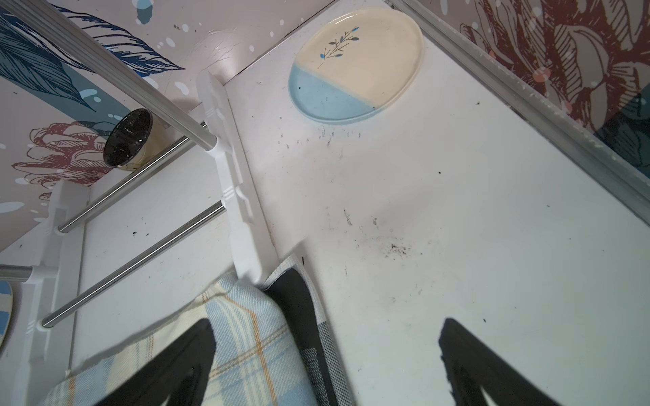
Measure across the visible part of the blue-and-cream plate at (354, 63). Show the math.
Physical size: about 20.6 cm
Opposite edges: (300, 110), (412, 19)
Size in pixels = sqrt((412 - 300)^2 + (110 - 19)^2) = 144 px
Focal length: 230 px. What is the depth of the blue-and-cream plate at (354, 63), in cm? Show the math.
Depth = focal length * physical size / size in pixels = 230 * 20.6 / 144 = 32.9 cm
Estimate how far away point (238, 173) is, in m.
0.321
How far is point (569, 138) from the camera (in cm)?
27.3
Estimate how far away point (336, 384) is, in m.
0.216
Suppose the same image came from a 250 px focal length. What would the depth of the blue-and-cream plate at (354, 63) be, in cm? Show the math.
Depth = focal length * physical size / size in pixels = 250 * 20.6 / 144 = 35.8 cm
